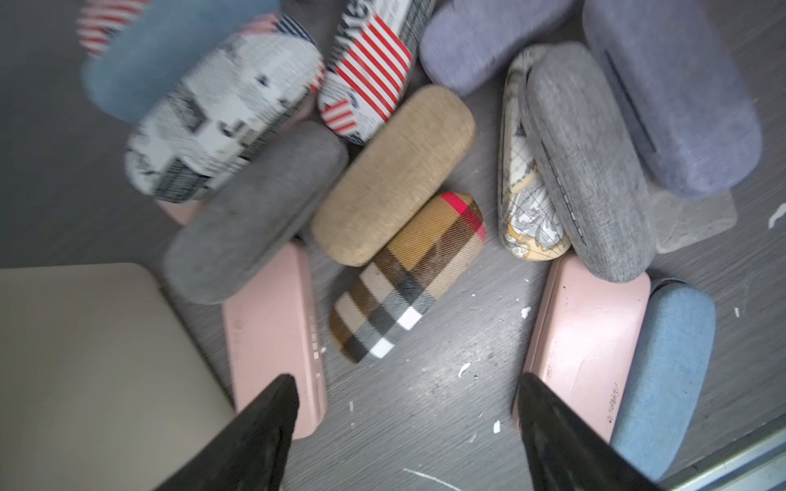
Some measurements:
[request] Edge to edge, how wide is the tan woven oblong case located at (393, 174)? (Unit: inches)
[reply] 2.4 inches
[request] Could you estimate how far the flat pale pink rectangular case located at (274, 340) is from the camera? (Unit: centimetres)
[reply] 22.5 centimetres
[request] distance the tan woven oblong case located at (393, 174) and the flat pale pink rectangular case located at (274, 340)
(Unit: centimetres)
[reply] 15.9 centimetres
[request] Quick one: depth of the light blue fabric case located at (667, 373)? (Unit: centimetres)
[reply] 22.5 centimetres
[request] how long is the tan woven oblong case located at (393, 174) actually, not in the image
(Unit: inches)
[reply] 6.0 inches
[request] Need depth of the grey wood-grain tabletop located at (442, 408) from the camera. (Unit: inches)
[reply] 10.2 inches
